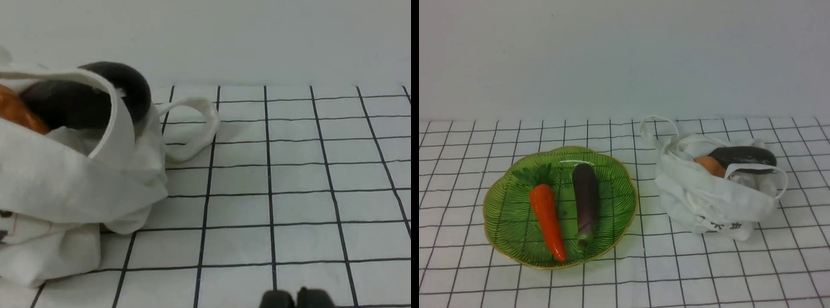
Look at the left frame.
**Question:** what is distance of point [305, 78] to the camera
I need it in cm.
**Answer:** Point [305, 78] sits 61.4 cm from the camera.

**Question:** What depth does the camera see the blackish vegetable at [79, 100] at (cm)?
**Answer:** Measured from the camera, the blackish vegetable at [79, 100] is 37.6 cm away.

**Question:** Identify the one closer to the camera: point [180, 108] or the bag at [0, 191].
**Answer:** Of point [180, 108] and the bag at [0, 191], the shallower in depth is the bag at [0, 191].

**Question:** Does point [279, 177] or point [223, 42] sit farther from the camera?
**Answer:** Between point [223, 42] and point [279, 177], the one that lies farther from the camera is point [223, 42].

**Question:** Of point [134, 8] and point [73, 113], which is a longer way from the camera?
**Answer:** Of the pair point [134, 8] and point [73, 113], the one farther out is point [134, 8].

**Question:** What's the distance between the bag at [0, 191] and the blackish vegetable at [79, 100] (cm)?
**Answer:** The estimated distance from the blackish vegetable at [79, 100] to the bag at [0, 191] is 9.6 cm.

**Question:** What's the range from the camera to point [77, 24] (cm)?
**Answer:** From the lens, point [77, 24] is about 59.0 cm away.

